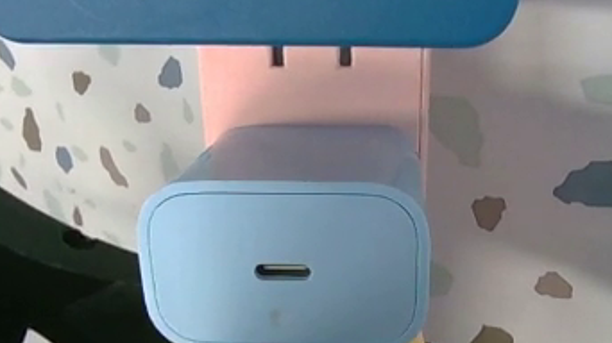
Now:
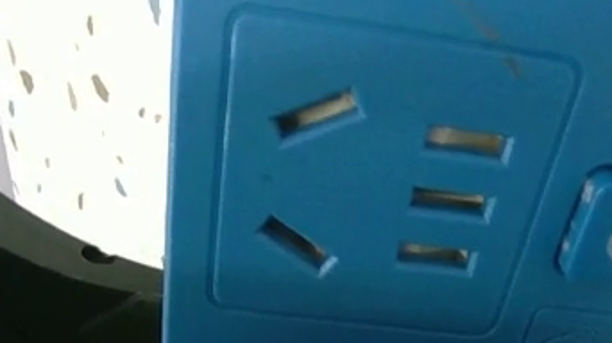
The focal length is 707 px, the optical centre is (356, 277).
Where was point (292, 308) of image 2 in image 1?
moved
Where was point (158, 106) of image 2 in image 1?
out of view
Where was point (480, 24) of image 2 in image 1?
out of view
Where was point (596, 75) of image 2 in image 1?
out of view
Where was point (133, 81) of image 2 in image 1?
out of view
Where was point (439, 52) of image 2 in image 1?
out of view
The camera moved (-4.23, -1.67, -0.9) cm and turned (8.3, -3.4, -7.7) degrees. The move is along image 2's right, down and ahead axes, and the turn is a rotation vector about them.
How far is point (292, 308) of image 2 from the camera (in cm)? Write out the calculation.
Same point in image 1: it moved, so can't triangulate
Depth ≈ 8.0 cm
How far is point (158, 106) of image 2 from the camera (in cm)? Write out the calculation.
Same point in image 1: out of view, so can't triangulate
Depth ≈ 34.5 cm
